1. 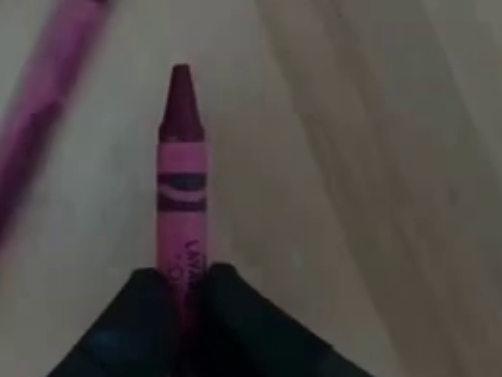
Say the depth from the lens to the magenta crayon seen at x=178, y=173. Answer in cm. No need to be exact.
10 cm
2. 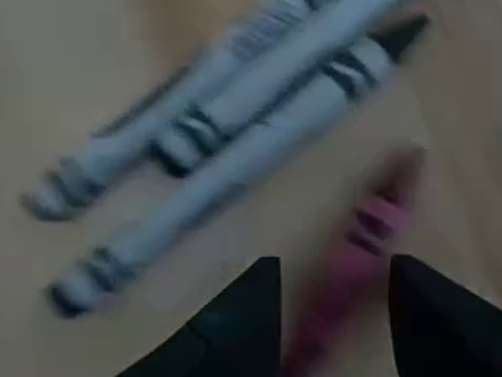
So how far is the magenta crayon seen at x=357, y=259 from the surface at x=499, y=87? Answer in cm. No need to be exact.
5 cm
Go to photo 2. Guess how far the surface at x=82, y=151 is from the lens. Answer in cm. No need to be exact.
12 cm
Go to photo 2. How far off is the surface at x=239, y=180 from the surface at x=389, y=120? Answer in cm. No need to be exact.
3 cm
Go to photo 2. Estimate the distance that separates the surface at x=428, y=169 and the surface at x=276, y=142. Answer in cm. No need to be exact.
3 cm
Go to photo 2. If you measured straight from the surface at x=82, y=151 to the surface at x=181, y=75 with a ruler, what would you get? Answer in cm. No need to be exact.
3 cm
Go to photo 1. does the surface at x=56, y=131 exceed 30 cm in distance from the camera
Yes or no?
no
